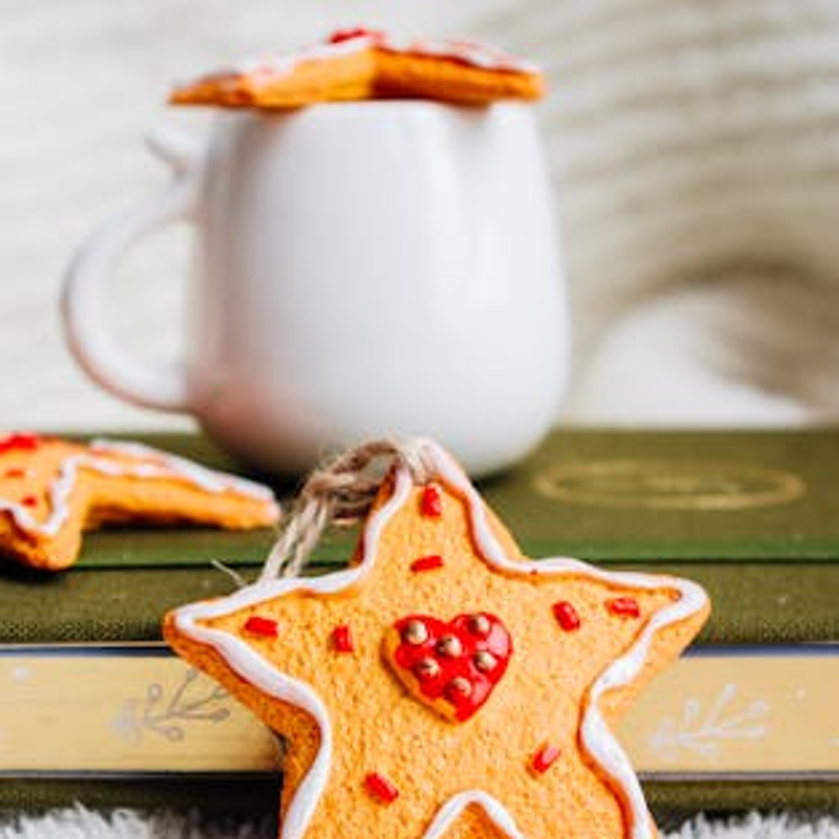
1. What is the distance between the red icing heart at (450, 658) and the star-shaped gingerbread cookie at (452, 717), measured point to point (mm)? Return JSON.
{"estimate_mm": 9}
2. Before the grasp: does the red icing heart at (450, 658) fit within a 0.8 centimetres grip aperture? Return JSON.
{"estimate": false}
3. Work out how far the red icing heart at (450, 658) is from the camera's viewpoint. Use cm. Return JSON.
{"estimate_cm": 36.8}
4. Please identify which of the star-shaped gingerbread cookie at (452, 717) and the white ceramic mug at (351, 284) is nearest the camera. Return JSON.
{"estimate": "star-shaped gingerbread cookie"}
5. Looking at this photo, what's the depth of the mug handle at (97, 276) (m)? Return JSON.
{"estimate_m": 0.504}
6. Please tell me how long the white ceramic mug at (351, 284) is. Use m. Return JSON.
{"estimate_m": 0.095}
